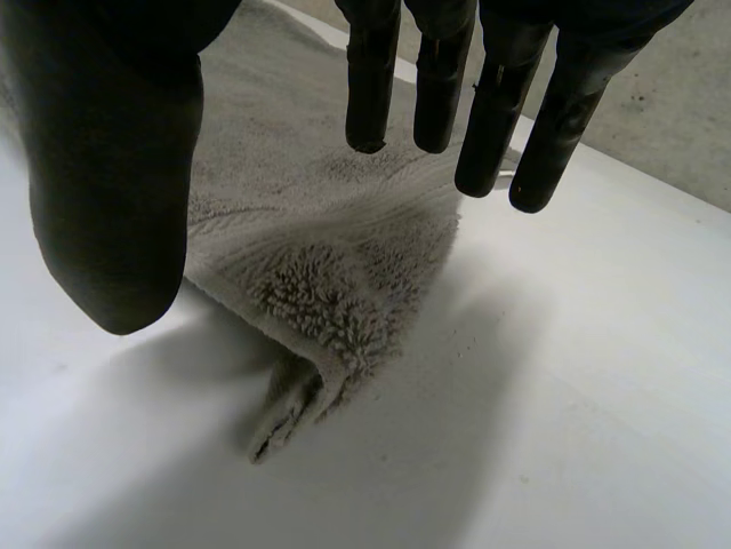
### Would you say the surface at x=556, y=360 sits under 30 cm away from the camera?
yes

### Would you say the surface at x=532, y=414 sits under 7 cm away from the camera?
no

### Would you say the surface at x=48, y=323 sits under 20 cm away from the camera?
yes

